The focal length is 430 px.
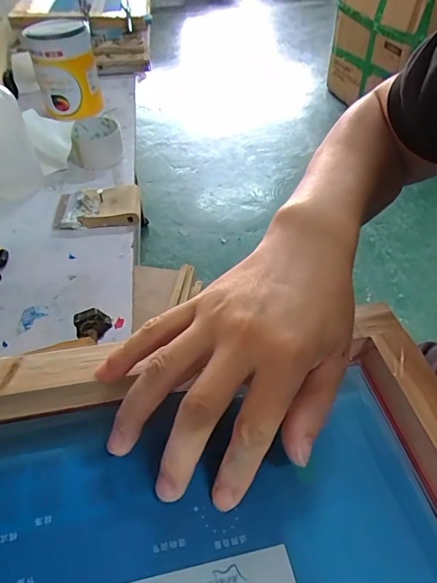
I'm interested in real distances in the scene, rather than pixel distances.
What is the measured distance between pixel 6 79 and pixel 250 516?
0.89 meters

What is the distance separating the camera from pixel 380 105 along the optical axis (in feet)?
1.26

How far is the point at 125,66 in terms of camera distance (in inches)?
36.97

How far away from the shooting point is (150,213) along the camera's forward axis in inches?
67.84

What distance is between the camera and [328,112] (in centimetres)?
240.9

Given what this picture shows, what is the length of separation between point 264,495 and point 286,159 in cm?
195.6

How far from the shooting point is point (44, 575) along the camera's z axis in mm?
220

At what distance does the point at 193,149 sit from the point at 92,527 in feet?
6.91

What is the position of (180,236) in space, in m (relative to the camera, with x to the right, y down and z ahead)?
(-0.146, -0.208, 1.641)

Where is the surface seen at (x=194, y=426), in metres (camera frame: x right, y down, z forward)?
(-0.012, 0.071, 0.227)

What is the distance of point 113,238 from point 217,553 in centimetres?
41.5

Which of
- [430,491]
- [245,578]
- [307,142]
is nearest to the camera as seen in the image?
[245,578]

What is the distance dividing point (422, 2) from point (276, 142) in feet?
2.61

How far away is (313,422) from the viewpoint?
24.8 centimetres

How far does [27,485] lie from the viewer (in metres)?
0.25

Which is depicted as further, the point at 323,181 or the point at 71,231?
the point at 71,231

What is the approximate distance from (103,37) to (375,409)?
1011mm

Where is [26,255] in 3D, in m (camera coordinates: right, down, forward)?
(-0.242, -0.046, 0.547)

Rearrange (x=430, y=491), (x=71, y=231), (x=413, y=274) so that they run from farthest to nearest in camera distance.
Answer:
(x=413, y=274)
(x=71, y=231)
(x=430, y=491)

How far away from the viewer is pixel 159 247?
1613 mm

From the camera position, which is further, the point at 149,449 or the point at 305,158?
the point at 305,158

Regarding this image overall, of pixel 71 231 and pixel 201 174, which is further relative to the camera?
pixel 201 174

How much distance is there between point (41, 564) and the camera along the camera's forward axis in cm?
22.3
